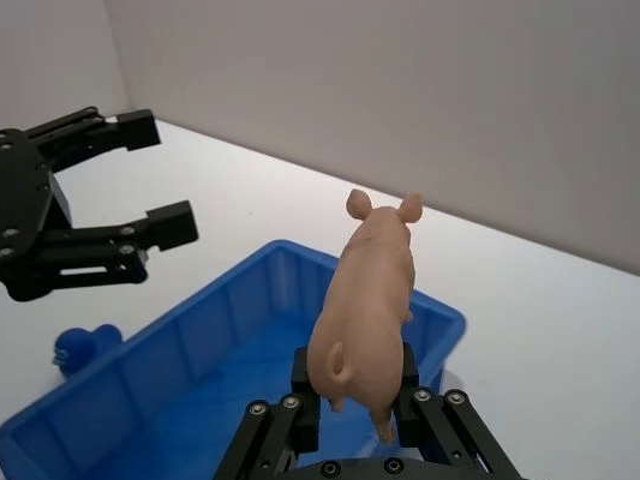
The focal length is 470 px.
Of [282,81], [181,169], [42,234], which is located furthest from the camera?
[181,169]

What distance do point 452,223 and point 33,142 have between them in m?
0.434

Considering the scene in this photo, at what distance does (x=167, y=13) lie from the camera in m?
0.732

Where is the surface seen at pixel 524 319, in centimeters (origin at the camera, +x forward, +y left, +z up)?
(41.6, -18.3, -7.2)

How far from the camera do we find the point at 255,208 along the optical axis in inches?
23.41

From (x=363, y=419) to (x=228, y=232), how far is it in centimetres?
29.3

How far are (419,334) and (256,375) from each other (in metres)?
0.131

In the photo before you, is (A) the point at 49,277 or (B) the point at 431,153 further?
(B) the point at 431,153

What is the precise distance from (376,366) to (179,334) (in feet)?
0.753

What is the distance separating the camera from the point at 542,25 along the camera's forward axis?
0.421 m

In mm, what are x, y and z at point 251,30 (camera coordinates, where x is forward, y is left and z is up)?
(640, 92, 283)

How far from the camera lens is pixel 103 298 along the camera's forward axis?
468mm

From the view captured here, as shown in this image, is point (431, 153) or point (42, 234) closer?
point (42, 234)

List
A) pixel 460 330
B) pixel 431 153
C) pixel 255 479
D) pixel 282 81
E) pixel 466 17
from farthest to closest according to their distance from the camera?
pixel 282 81 → pixel 431 153 → pixel 466 17 → pixel 460 330 → pixel 255 479

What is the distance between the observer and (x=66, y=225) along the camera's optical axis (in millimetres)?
213

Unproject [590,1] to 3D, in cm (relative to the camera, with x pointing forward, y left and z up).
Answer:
(38.9, -23.0, 20.3)

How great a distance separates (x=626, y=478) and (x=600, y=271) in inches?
8.83

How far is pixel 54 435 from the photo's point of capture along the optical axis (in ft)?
0.937

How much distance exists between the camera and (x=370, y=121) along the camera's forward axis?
0.588 m

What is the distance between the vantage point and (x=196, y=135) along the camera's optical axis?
0.802 m

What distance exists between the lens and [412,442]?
0.145 m

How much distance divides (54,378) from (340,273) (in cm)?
33.1
